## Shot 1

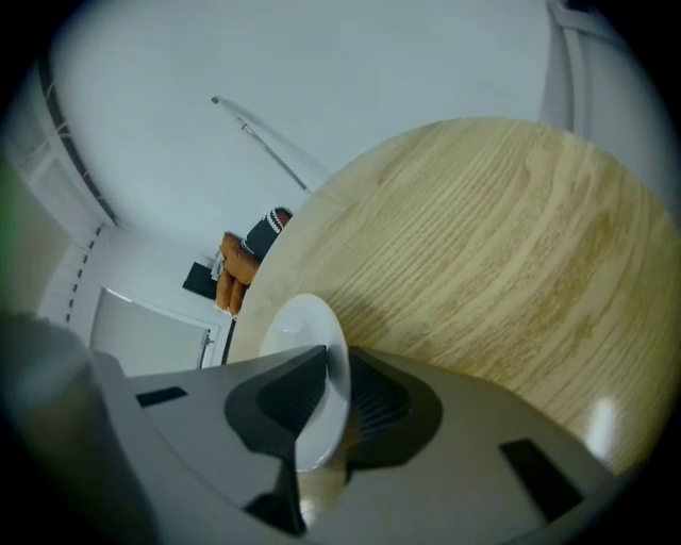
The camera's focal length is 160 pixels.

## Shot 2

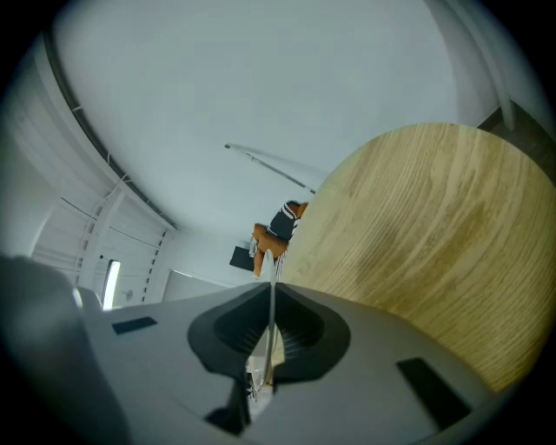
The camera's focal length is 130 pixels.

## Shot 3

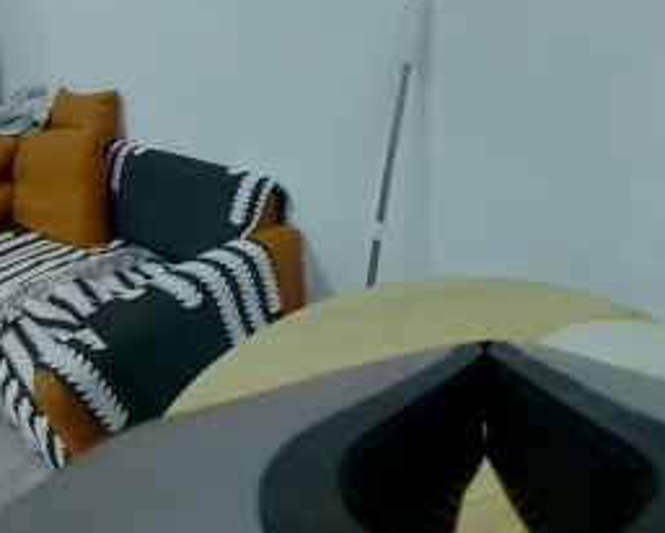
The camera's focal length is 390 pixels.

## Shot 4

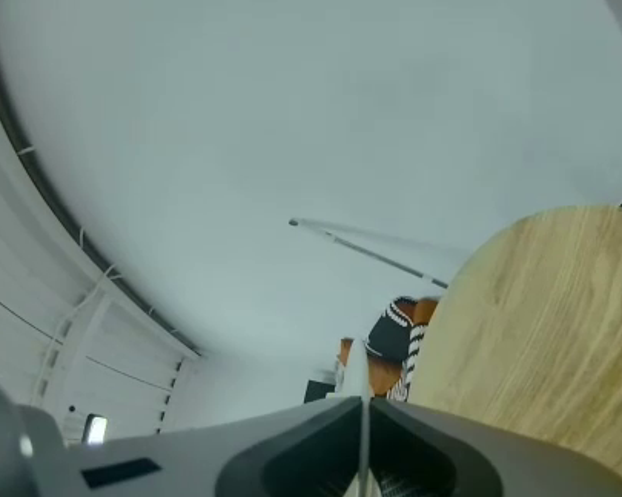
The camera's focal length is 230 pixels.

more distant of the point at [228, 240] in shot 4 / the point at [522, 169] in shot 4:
the point at [228, 240] in shot 4
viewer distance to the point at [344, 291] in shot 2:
16.8 cm
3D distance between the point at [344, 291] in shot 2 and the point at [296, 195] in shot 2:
86.0 cm
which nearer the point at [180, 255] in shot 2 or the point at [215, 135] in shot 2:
the point at [215, 135] in shot 2
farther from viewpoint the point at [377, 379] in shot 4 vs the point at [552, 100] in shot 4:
the point at [377, 379] in shot 4
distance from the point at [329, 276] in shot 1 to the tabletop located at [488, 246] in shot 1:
13.3 cm
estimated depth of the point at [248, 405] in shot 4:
261.1 cm
